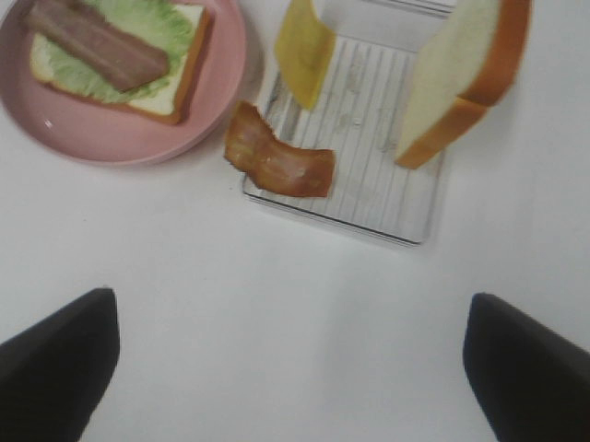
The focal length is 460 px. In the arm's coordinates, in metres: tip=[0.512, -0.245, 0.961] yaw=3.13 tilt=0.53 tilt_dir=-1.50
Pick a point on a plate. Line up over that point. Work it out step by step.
Plate: pixel (87, 133)
Going straight down, the gripper lands at: (301, 294)
Gap right in the picture ≈ -0.174 m
Gap up in the picture ≈ 0.128 m
Picture right, in the arm's axes = (cos(yaw), sin(yaw)) = (cos(3.13), sin(3.13)) = (-1.000, 0.012)
Picture up, in the arm's axes = (-sin(yaw), cos(yaw)) = (-0.012, -1.000)
Move = gap right × picture right + gap up × picture up = -0.174 × (-1.000, 0.012) + 0.128 × (-0.012, -1.000) = (0.172, -0.130) m
Goal = tip + move = (0.512, -0.245) + (0.172, -0.130) = (0.684, -0.375) m
Distance to move = √(0.172² + (-0.130)²) = 0.216 m
Already lined up (within 0.02 m)? 0.216 ≥ 0.02, so no
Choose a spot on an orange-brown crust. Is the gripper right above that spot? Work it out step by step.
Orange-brown crust: pixel (494, 78)
Going straight down, the gripper lands at: (301, 294)
Gap right in the picture ≈ 0.104 m
Gap up in the picture ≈ 0.118 m
Picture right, in the arm's axes = (cos(yaw), sin(yaw)) = (cos(3.13), sin(3.13)) = (-1.000, 0.012)
Picture up, in the arm's axes = (-sin(yaw), cos(yaw)) = (-0.012, -1.000)
Move = gap right × picture right + gap up × picture up = 0.104 × (-1.000, 0.012) + 0.118 × (-0.012, -1.000) = (-0.105, -0.117) m
Goal = tip + move = (0.512, -0.245) + (-0.105, -0.117) = (0.407, -0.362) m
Distance to move = √((-0.105)² + (-0.117)²) = 0.157 m
Lined up (within 0.02 m)? 0.157 ≥ 0.02, so no
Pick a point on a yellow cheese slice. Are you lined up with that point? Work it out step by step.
Yellow cheese slice: pixel (304, 45)
Going straight down, the gripper lands at: (301, 294)
Gap right in the picture ≈ 0.002 m
Gap up in the picture ≈ 0.192 m
Picture right, in the arm's axes = (cos(yaw), sin(yaw)) = (cos(3.13), sin(3.13)) = (-1.000, 0.012)
Picture up, in the arm's axes = (-sin(yaw), cos(yaw)) = (-0.012, -1.000)
Move = gap right × picture right + gap up × picture up = 0.002 × (-1.000, 0.012) + 0.192 × (-0.012, -1.000) = (-0.004, -0.192) m
Goal = tip + move = (0.512, -0.245) + (-0.004, -0.192) = (0.508, -0.437) m
Distance to move = √((-0.004)² + (-0.192)²) = 0.192 m
Lined up (within 0.02 m)? 0.192 ≥ 0.02, so no
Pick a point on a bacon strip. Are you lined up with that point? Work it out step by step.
Bacon strip: pixel (283, 169)
Going straight down, the gripper lands at: (301, 294)
Gap right in the picture ≈ -0.014 m
Gap up in the picture ≈ 0.092 m
Picture right, in the arm's axes = (cos(yaw), sin(yaw)) = (cos(3.13), sin(3.13)) = (-1.000, 0.012)
Picture up, in the arm's axes = (-sin(yaw), cos(yaw)) = (-0.012, -1.000)
Move = gap right × picture right + gap up × picture up = -0.014 × (-1.000, 0.012) + 0.092 × (-0.012, -1.000) = (0.013, -0.092) m
Goal = tip + move = (0.512, -0.245) + (0.013, -0.092) = (0.525, -0.337) m
Distance to move = √(0.013² + (-0.092)²) = 0.093 m
Lined up (within 0.02 m)? 0.093 ≥ 0.02, so no
